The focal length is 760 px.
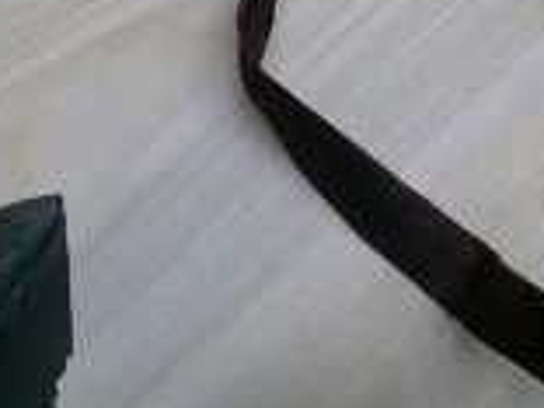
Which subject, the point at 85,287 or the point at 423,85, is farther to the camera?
the point at 423,85

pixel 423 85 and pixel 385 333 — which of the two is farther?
pixel 423 85

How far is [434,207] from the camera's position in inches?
5.95

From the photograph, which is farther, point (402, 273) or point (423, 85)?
point (423, 85)

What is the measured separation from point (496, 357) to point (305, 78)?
0.238 ft

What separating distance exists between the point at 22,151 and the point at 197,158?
38 millimetres

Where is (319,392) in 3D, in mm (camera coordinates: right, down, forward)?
(8, 34, 138)

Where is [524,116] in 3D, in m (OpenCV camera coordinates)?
(0.055, -0.019, 0.167)

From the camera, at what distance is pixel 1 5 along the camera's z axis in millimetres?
180

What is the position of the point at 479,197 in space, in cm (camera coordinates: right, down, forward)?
(4.3, -0.1, 15.7)

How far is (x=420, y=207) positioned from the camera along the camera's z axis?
15.0 cm

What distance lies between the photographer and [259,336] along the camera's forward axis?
14.3 cm

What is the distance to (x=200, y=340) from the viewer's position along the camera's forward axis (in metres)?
0.143

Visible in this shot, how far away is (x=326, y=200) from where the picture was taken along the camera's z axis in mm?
156

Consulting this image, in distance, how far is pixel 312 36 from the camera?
0.579 ft

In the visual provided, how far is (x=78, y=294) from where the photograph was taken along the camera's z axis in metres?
0.146

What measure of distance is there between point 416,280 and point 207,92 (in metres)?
0.062

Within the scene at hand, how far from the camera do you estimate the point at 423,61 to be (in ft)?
0.570

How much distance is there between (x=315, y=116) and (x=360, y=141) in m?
0.011

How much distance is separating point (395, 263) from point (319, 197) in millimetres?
21
